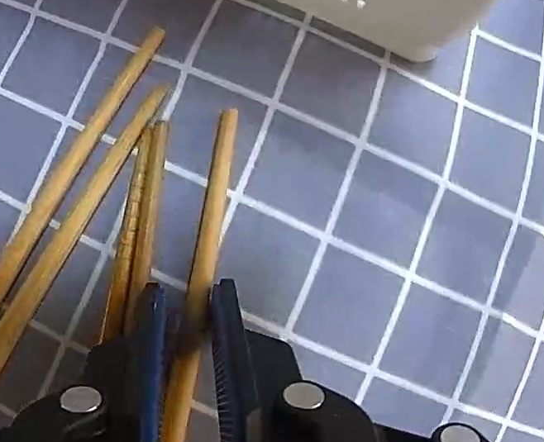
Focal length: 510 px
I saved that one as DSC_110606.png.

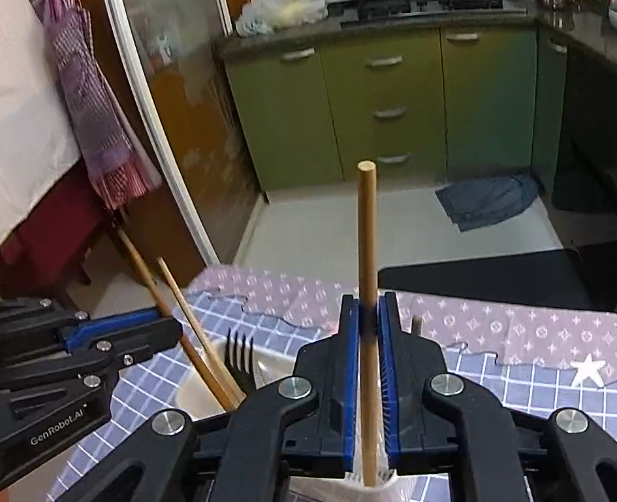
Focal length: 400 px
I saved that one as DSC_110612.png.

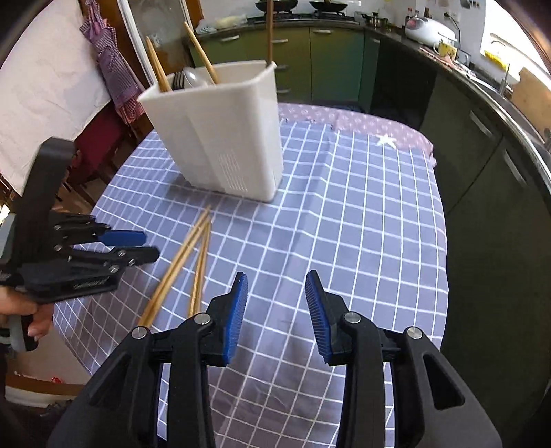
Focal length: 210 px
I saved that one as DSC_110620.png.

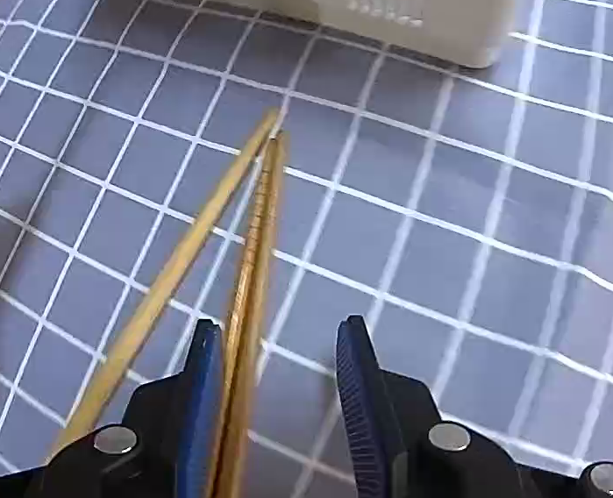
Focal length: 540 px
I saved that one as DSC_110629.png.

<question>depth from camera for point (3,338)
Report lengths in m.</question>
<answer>0.174 m</answer>
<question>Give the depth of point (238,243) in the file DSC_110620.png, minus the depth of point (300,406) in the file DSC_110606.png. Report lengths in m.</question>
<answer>0.161 m</answer>
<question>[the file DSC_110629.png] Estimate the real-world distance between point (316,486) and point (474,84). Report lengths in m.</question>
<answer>0.140 m</answer>
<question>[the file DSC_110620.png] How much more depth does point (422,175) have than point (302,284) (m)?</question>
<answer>0.051 m</answer>
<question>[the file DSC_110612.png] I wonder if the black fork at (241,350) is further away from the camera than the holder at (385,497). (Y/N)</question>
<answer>Y</answer>
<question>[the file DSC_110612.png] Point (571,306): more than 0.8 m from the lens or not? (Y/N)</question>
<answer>Y</answer>
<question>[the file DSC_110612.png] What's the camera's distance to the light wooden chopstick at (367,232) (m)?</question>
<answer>0.108 m</answer>
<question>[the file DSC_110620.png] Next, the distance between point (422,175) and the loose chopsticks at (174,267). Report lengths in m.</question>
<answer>0.371 m</answer>
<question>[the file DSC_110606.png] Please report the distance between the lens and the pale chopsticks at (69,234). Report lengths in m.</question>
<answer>0.127 m</answer>
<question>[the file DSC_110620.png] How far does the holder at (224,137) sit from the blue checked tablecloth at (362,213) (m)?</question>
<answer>0.179 m</answer>
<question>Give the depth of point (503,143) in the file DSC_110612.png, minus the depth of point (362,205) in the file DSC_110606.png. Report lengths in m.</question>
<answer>1.424 m</answer>
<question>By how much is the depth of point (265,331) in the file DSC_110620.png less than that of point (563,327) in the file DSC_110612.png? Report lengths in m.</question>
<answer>0.172 m</answer>
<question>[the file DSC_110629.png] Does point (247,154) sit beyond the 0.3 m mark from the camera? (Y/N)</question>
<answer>N</answer>
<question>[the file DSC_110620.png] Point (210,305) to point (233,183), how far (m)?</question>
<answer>0.184 m</answer>
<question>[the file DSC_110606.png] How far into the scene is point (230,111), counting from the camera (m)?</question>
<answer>0.135 m</answer>
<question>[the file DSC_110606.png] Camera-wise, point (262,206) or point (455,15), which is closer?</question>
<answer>point (455,15)</answer>
